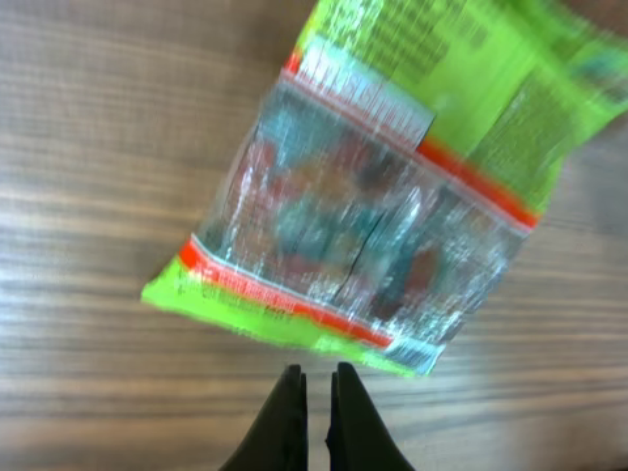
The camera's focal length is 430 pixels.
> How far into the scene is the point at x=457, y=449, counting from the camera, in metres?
around 0.278 m
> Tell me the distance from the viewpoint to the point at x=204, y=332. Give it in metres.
around 0.180 m
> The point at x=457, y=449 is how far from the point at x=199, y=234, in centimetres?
around 23.3 cm
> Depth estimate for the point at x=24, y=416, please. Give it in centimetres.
around 16.9 cm
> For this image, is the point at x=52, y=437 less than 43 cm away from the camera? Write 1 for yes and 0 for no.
1
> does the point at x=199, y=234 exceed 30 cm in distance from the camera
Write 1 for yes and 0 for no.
0
